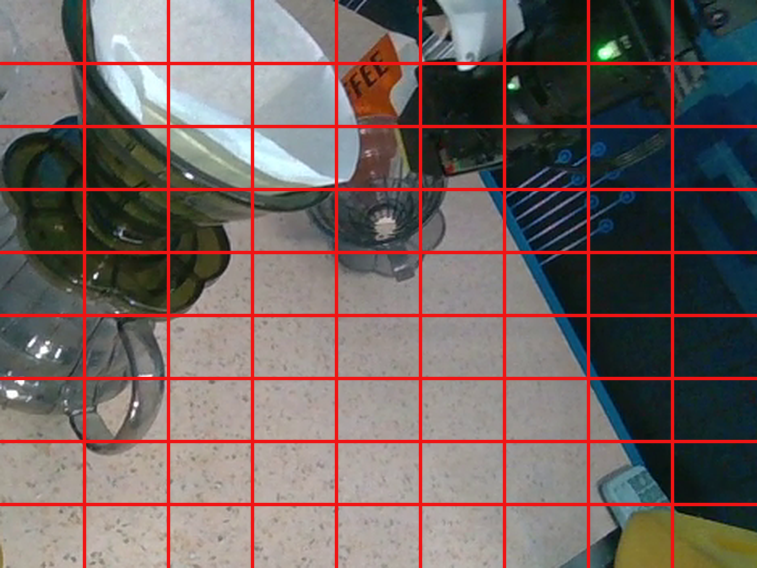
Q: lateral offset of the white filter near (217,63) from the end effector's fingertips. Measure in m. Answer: Left 0.035 m.
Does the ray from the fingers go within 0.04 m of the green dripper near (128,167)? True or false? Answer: False.
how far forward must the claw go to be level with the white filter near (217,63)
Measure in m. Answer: ~0.190 m.
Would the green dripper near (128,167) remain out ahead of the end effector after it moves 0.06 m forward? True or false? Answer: True.
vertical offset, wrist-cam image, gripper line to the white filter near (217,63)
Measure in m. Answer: Up 0.048 m.
